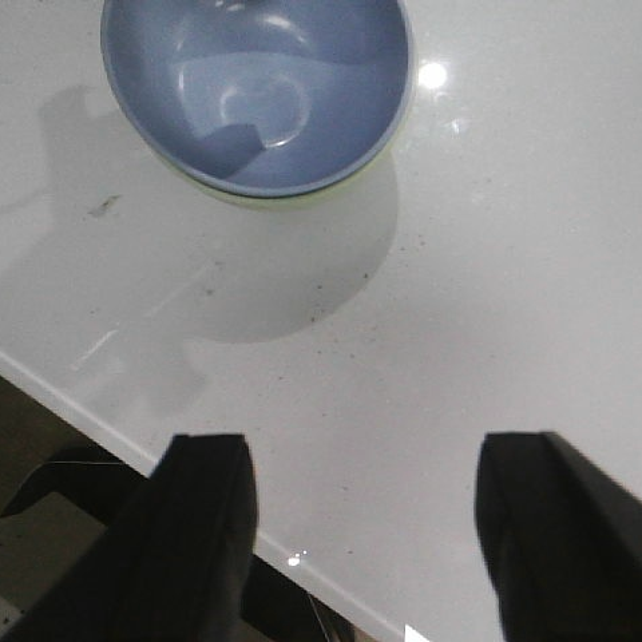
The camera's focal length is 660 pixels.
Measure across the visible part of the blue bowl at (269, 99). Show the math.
True size ≈ 12.6 cm
Opposite edges: (118, 98), (405, 98)
Size in pixels = 405 − 118 = 287 px
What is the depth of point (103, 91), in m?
0.374
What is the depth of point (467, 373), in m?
0.335
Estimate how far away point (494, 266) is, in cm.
34.7
